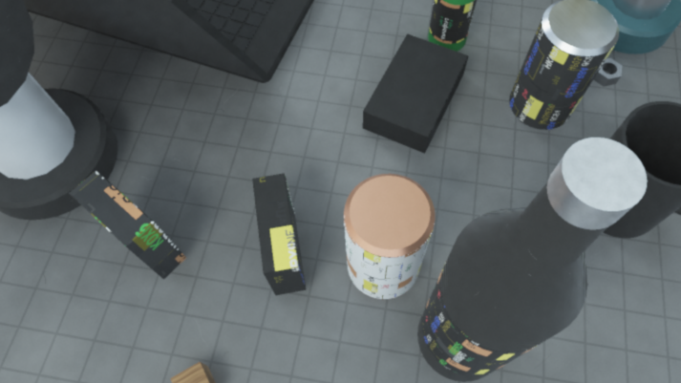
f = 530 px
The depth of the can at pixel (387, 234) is thirty-seven centimetres.
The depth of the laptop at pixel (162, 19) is forty-four centimetres.
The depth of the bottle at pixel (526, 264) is twenty-four centimetres.
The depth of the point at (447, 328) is thirty-three centimetres.
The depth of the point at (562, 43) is forty-four centimetres.
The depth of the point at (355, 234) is thirty-seven centimetres.
